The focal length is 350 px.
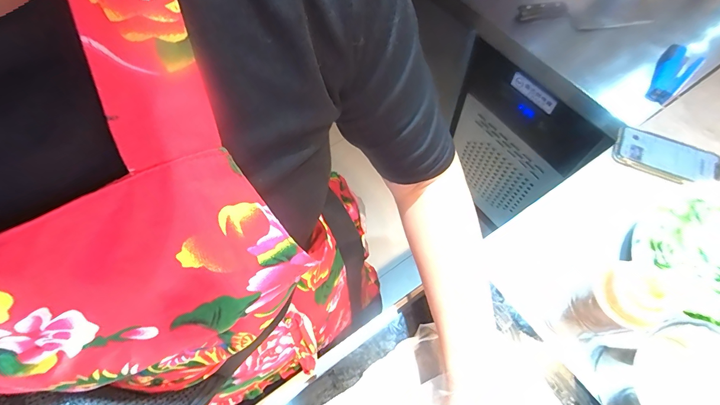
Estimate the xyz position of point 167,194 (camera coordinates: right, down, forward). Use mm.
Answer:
(-93, -4, 172)

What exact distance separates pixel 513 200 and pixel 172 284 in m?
0.949

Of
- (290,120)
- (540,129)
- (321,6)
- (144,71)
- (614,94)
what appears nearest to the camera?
(144,71)

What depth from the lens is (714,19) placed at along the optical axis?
69.6cm

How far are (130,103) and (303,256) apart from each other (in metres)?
0.125

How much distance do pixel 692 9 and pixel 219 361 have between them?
1078 millimetres

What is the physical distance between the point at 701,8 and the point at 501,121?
1.475 feet

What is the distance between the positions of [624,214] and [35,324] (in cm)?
66.7

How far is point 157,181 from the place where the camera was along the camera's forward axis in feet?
0.547

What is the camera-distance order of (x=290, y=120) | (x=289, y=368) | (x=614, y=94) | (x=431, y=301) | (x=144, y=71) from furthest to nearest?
(x=614, y=94) → (x=289, y=368) → (x=431, y=301) → (x=290, y=120) → (x=144, y=71)

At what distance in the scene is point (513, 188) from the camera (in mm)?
962

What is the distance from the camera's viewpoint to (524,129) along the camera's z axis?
0.825m

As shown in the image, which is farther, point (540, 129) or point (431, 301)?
point (540, 129)

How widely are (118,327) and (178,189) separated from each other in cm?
8.9

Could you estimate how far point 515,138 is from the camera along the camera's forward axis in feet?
2.851

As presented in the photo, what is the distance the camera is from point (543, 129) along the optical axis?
0.774 metres

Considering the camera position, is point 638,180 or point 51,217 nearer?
point 51,217

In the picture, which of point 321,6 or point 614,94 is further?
point 614,94

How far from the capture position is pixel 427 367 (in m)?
0.426

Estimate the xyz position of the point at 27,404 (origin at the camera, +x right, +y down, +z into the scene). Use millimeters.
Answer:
(-262, 160, 284)

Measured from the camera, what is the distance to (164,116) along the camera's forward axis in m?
0.158

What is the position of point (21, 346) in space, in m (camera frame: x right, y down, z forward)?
(-0.158, 0.067, 0.167)

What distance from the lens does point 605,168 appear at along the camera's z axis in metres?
0.568
